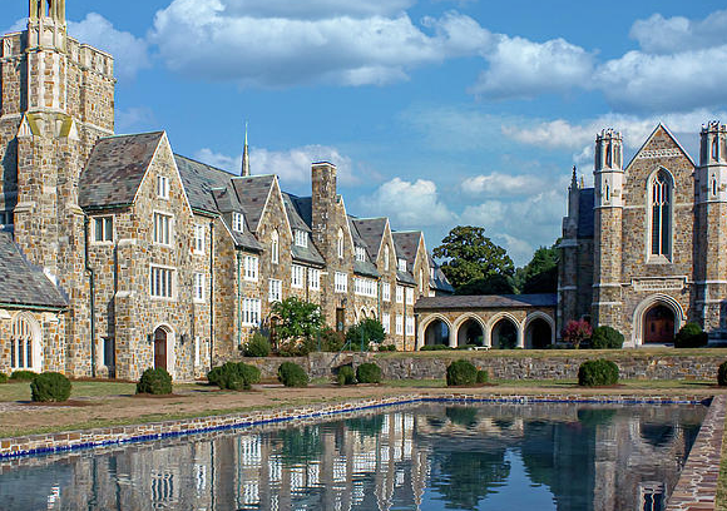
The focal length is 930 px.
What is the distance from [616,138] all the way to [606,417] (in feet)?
142

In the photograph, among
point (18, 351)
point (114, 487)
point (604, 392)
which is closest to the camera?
point (114, 487)

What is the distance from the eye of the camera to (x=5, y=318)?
38806mm

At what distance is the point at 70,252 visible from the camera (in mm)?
42635

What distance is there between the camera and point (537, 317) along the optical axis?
75.1 m

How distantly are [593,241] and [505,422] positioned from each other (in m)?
46.8

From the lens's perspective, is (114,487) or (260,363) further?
(260,363)

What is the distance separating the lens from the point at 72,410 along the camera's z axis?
24288 mm

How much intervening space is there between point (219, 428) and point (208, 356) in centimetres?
2764

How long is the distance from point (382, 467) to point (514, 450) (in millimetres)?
4058

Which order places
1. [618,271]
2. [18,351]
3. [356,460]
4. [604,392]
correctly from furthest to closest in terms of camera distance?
[618,271] → [18,351] → [604,392] → [356,460]

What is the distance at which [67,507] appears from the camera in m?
12.1

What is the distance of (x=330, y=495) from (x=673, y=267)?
5676cm

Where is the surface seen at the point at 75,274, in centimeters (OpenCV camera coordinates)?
(-1352, 93, 4265)

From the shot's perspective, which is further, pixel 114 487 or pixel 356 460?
pixel 356 460

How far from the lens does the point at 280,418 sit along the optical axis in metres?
24.4

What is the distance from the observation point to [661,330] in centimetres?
6742

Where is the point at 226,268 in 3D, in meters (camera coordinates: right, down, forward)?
(-7.59, 0.73, 50.79)

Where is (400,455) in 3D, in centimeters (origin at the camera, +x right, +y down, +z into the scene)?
(71, 394, 1853)

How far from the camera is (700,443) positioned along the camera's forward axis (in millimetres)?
16374

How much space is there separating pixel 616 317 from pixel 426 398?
1416 inches

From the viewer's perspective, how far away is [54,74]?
4349 cm

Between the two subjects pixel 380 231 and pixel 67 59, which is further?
pixel 380 231
